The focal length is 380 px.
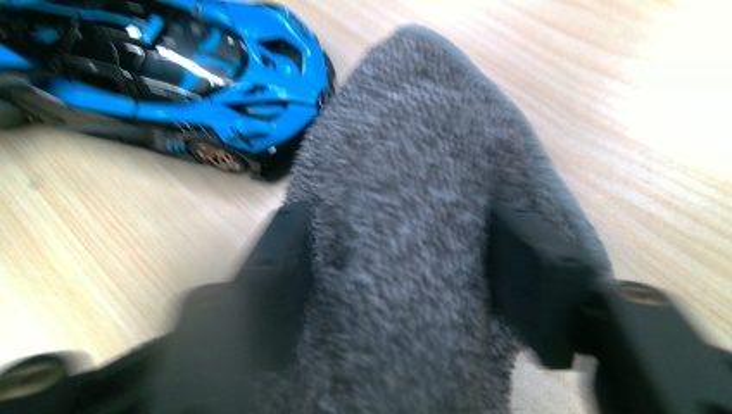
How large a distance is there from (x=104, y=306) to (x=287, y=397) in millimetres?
82

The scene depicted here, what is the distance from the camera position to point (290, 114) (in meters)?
0.133

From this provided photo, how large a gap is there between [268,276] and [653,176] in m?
0.151

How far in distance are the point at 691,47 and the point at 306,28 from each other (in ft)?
0.561

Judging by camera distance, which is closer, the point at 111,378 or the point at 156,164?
the point at 111,378

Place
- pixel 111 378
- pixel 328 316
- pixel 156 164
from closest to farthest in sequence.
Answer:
pixel 111 378
pixel 328 316
pixel 156 164

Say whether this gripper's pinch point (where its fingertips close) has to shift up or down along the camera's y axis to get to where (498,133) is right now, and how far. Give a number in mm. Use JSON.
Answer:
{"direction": "up", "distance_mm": 27}

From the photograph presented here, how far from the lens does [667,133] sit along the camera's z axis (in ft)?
0.495

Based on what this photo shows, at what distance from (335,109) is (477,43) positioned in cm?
10.6

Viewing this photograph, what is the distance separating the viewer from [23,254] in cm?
13.5

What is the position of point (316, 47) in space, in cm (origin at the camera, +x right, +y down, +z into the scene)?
(-1.8, -6.1, 14.2)

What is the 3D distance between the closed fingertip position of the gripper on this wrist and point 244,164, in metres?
0.063

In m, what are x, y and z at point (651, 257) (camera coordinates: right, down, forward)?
(0.102, 0.018, 0.131)

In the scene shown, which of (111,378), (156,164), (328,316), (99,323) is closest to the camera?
(111,378)

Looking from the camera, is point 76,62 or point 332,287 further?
point 76,62

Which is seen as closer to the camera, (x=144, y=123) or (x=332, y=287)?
(x=332, y=287)

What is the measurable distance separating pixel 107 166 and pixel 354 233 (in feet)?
0.389

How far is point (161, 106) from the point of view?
0.127 metres

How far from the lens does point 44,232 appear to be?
13.8 cm

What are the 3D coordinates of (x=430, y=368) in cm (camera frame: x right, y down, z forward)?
(1.4, 3.3, 7.7)

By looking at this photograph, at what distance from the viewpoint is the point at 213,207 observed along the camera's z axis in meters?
0.141

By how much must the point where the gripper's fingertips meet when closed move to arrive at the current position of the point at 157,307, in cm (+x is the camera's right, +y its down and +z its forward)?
(-7.9, 2.6, 1.4)

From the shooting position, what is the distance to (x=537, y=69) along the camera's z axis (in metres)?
0.164

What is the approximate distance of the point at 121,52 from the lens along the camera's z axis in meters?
0.127

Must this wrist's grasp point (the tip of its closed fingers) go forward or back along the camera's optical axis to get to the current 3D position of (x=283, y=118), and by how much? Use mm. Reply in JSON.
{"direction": "forward", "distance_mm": 20}

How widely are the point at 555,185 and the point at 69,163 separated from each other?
0.578 feet

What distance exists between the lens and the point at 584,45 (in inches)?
6.67
